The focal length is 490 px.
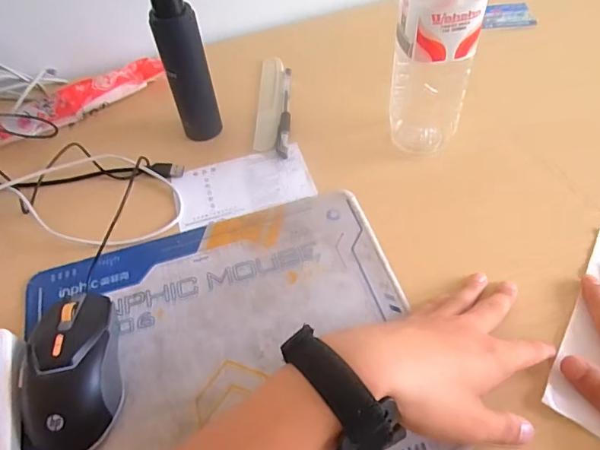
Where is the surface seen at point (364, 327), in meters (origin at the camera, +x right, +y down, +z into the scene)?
(0.037, 0.058, 0.276)

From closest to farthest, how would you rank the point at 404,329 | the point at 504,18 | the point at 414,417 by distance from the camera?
1. the point at 414,417
2. the point at 404,329
3. the point at 504,18

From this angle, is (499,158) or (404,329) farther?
(499,158)

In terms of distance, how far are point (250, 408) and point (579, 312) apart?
263 millimetres

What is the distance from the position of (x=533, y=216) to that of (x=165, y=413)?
35.1 cm

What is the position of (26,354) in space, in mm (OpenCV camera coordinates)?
(-196, 93, 348)

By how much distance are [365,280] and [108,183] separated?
0.28 metres

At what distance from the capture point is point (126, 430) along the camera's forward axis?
336 millimetres

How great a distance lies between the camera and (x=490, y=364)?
0.28 m

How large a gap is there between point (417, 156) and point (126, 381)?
1.104 feet

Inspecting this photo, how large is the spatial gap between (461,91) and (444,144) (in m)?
0.07

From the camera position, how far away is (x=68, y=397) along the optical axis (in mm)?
329

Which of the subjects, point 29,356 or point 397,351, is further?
point 29,356

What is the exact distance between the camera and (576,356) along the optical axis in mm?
331

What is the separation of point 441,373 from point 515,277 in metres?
0.18

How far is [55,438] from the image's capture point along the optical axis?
31.5cm

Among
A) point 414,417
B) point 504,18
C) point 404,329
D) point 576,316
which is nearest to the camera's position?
point 414,417

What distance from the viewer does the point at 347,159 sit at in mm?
496

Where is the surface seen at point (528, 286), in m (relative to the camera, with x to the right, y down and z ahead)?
(0.185, 0.050, 0.393)

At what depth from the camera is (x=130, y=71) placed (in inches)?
22.50

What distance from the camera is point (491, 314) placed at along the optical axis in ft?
1.10

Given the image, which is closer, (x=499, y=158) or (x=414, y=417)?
(x=414, y=417)

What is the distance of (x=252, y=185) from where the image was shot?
1.558ft
